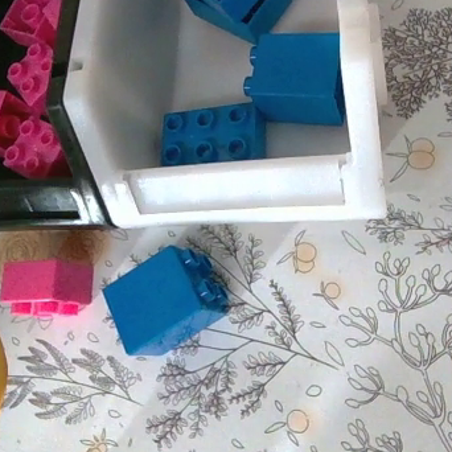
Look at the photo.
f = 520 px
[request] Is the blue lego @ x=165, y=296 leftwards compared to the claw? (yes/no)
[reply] Yes
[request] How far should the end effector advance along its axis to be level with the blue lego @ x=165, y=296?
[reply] 10.1 centimeters
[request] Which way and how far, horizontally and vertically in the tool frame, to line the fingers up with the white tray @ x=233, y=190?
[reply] 0.3 centimeters to the right; 3.3 centimeters down
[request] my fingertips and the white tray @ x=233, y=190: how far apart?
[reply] 12.1 centimeters
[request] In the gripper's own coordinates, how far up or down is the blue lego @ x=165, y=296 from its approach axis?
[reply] 7.5 centimeters down
